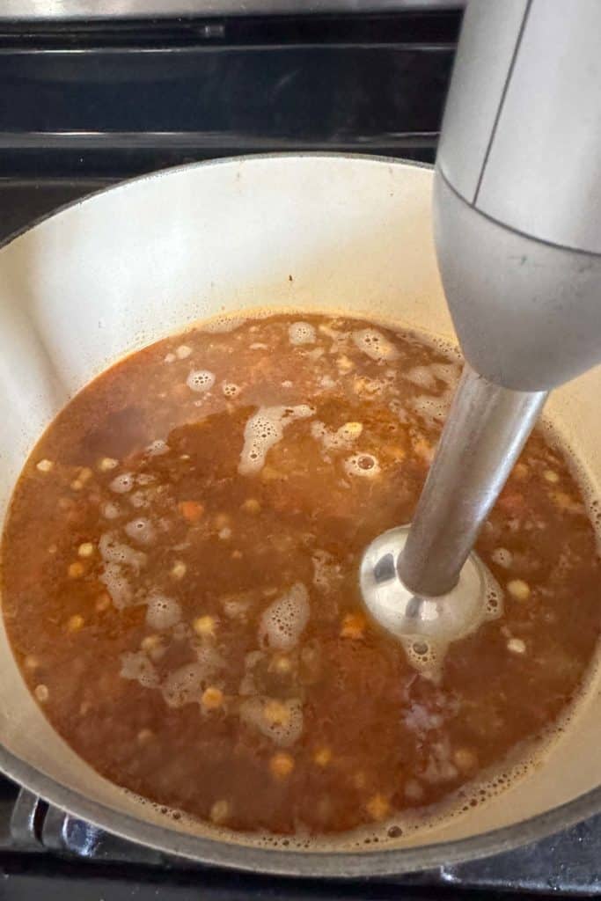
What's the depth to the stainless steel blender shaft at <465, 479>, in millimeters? The camera is 589 millimeters from the stainless steel blender shaft at <465, 479>.
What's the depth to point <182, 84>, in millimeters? The camera is 853 millimeters from point <182, 84>.
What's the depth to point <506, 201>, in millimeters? The camera is 462 millimeters from point <506, 201>.
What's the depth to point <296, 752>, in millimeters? The camera is 692 millimeters from point <296, 752>.
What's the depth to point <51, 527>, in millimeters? The camera is 794 millimeters from point <51, 527>.
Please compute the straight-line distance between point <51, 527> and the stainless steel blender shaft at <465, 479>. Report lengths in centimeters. The distance is about 31.5 centimeters.
